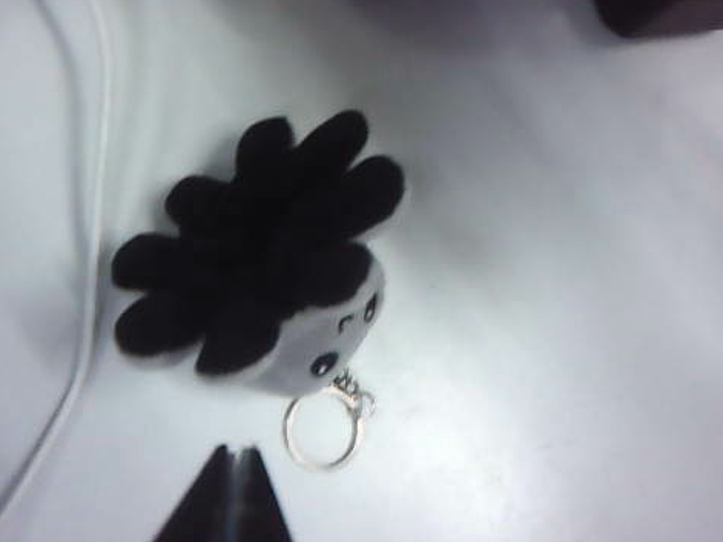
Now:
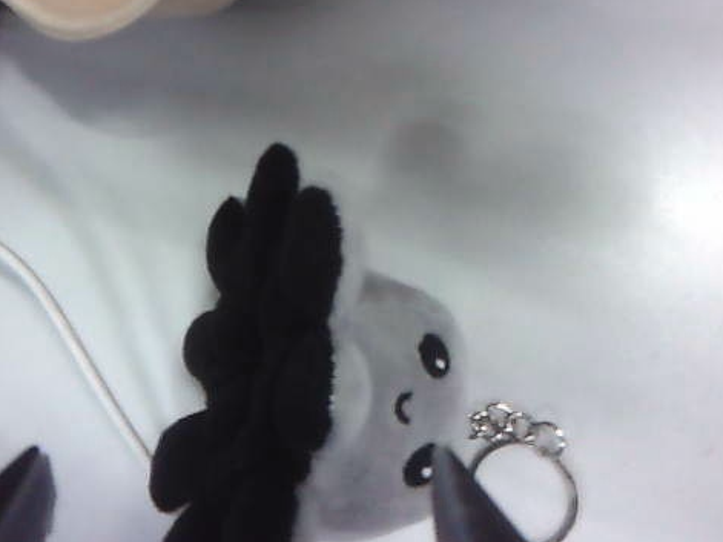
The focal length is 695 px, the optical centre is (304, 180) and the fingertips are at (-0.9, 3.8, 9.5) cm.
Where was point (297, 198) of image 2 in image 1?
[369, 158]
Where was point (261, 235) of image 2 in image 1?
[304, 162]
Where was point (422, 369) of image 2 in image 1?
[364, 309]
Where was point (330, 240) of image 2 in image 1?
[394, 195]
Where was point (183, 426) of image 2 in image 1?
[161, 240]
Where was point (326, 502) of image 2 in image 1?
[284, 346]
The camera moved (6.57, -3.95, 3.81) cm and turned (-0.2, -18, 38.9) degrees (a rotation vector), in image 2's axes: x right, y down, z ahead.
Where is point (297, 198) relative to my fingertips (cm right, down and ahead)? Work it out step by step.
Match in image 1: (369, 158)
Lens distortion: small
Corrected for the turn = (369, 158) rotated by (0.2, 18, -38.9) degrees = (553, 40)
Disparity in x = 553 - 297 = 256 px
Pixels from centre = 553 - 304 = 249 px
Depth = (focal length * move right - pixels from centre * move ahead) / disparity = (695 * 6.57 - 249 * 3.81) / 256 = (4566.15 - 948.69) / 256 = 3617.46 / 256 = 14.1 cm
Right of the camera = (x - centre x) * depth / focal length = (297 - 304) * 14.1 / 695 = -0.1 cm
Down from the camera = (y - centre y) * depth / focal length = (198 - 180) * 14.1 / 695 = 0.4 cm
From the fingertips = (right, down, depth) - fingertips = (-0.1, 0.4, 14.1) - (-0.9, 3.8, 9.5) = (0.8, -3.4, 4.6) cm
If I closed now, would that point be between the fingertips? no
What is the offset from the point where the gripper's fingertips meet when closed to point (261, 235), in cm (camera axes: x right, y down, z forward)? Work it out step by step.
Match in image 1: (304, 162)
Lens distortion: small
Corrected for the turn = (304, 162) rotated by (0.2, 18, -38.9) degrees = (499, 89)
Disparity in x = 499 - 261 = 238 px
Pixels from centre = 499 - 304 = 195 px
Depth = (focal length * move right - pixels from centre * move ahead) / disparity = (695 * 6.57 - 195 * 3.81) / 238 = (4566.15 - 742.95) / 238 = 3823.2 / 238 = 16.1 cm
Right of the camera = (x - centre x) * depth / focal length = (261 - 304) * 16.1 / 695 = -1.0 cm
Down from the camera = (y - centre y) * depth / focal length = (235 - 180) * 16.1 / 695 = 1.3 cm
From the fingertips = (right, down, depth) - fingertips = (-1.0, 1.3, 16.1) - (-0.9, 3.8, 9.5) = (-0.1, -2.5, 6.6) cm
If I closed now, would that point be between the fingertips? no
